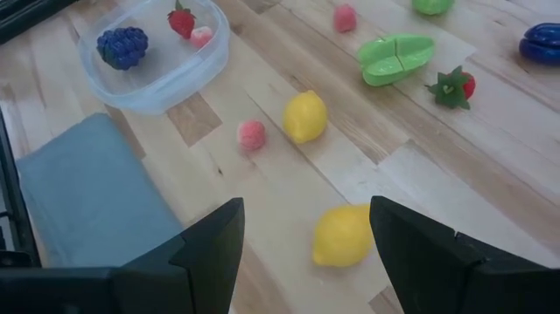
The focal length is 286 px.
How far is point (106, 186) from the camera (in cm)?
29.2
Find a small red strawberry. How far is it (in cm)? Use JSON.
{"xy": [181, 21], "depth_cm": 36.4}
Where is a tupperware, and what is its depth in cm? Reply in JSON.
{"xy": [197, 65], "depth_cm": 31.7}
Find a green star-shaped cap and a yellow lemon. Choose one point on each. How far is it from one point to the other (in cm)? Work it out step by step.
Green star-shaped cap: pixel (454, 87), depth ~ 25.7 cm
Yellow lemon: pixel (306, 115), depth ~ 26.1 cm
Difference across the image ~ 13.7 cm
Depth difference = 26.1 - 25.7 = 0.4 cm
Total distance = sqrt(difference across the image**2 + depth difference**2) = sqrt(13.7**2 + 0.4**2) = 13.7 cm
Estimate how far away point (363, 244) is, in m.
0.210
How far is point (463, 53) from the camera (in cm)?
30.3
